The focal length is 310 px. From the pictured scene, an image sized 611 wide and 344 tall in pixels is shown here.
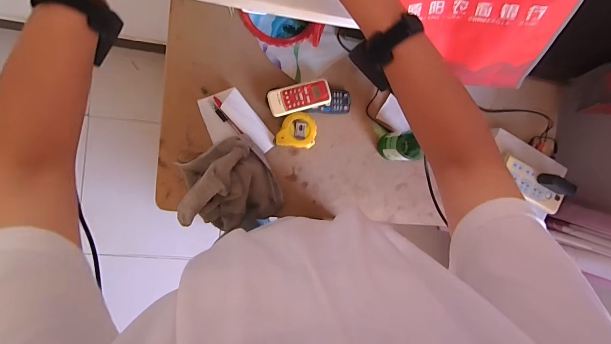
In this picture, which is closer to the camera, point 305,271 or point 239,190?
point 305,271

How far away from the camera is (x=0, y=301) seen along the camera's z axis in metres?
0.189

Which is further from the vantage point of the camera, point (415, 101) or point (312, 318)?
point (415, 101)

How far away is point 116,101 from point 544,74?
1.584 m

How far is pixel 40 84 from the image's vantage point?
0.901 feet

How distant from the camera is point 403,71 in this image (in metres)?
0.335

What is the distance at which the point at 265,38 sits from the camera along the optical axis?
0.671 meters

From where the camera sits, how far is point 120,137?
4.822 ft

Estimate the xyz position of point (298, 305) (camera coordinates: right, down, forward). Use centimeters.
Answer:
(-0.6, 10.8, 24.8)

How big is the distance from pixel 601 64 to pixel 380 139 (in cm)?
52.5

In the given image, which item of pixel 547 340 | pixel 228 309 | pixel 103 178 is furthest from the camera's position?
pixel 103 178

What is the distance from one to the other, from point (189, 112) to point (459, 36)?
531mm

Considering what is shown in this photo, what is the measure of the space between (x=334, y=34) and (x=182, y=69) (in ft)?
1.116

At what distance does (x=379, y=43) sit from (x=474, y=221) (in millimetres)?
219

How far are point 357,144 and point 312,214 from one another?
7.62 inches

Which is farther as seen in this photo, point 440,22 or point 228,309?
point 440,22

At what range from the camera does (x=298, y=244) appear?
0.335m

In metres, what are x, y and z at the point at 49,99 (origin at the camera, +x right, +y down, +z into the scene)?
(-0.234, -0.067, 0.280)

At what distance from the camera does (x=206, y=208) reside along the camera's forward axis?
60.4cm

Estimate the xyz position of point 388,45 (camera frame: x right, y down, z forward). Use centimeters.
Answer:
(9.4, -14.4, 34.9)

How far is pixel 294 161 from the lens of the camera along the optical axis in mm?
697

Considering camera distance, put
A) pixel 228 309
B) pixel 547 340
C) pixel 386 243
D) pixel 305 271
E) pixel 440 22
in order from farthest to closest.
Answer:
pixel 440 22, pixel 386 243, pixel 305 271, pixel 228 309, pixel 547 340

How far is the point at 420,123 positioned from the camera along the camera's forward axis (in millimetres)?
346
